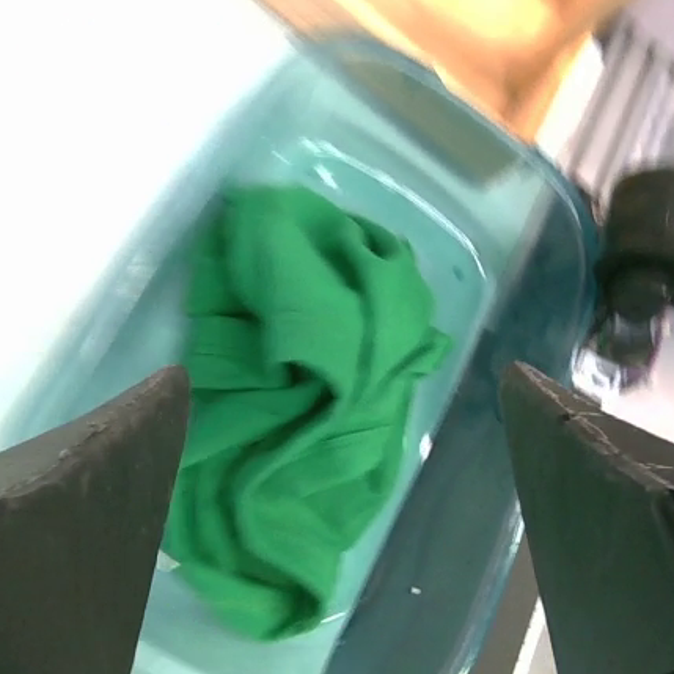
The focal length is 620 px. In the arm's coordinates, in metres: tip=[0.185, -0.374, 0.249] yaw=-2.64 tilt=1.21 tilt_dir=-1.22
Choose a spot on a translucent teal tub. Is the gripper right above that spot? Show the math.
Translucent teal tub: pixel (354, 121)
Going straight down, the gripper lands at: (213, 441)
Offset right in the picture ≈ 0.090 m
Offset up in the picture ≈ 0.227 m
Picture right, in the arm's axes = (cos(yaw), sin(yaw)) = (cos(-2.64), sin(-2.64)) = (-0.877, -0.481)
Picture up, in the arm's axes = (-sin(yaw), cos(yaw)) = (0.481, -0.877)
Move = offset right * picture right + offset up * picture up = 0.090 * (-0.877, -0.481) + 0.227 * (0.481, -0.877) = (0.030, -0.242) m
New position = tip + move = (0.185, -0.374) + (0.030, -0.242) = (0.215, -0.616) m
Length of the move = sqrt(0.030^2 + (-0.242)^2) = 0.244 m
Lined up (within 0.02 m)? 0.244 >= 0.02, so no
